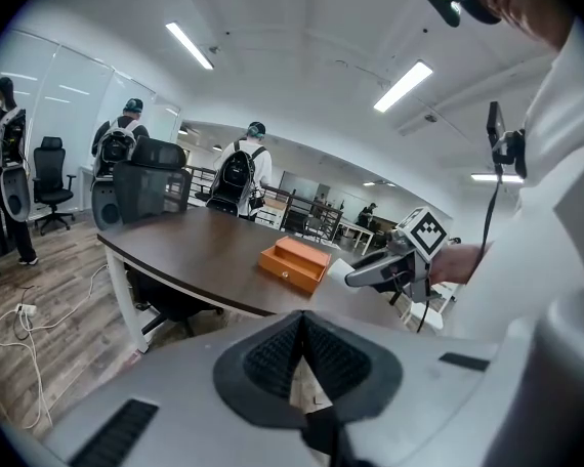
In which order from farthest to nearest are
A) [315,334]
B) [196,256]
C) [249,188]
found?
1. [249,188]
2. [196,256]
3. [315,334]

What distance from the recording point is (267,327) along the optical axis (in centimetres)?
8.1

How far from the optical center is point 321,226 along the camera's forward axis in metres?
3.63

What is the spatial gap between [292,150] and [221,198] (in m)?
3.80

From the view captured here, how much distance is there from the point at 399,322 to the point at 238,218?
43.53 inches

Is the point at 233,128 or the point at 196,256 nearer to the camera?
the point at 196,256

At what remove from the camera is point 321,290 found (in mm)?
561

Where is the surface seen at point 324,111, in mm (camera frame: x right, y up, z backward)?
(685, 2676, -2820)

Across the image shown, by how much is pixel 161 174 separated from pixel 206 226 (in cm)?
45.1

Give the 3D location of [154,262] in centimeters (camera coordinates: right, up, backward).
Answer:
(-42.1, -8.8, -38.0)

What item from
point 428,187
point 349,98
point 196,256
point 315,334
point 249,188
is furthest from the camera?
point 428,187

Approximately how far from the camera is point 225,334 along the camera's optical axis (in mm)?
71

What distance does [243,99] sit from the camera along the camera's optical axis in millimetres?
2824

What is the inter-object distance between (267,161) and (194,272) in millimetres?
1251

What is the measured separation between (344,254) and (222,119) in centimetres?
399.7

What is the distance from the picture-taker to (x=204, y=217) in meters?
0.89

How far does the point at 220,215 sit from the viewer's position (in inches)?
40.59

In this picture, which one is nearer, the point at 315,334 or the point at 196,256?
the point at 315,334

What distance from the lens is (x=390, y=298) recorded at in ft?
6.89

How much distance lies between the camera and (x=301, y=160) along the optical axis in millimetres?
4392

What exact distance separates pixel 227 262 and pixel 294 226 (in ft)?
10.23

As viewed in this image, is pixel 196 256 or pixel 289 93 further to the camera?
pixel 289 93

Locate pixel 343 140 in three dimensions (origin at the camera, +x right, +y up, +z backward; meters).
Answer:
(1.147, 2.088, -3.067)
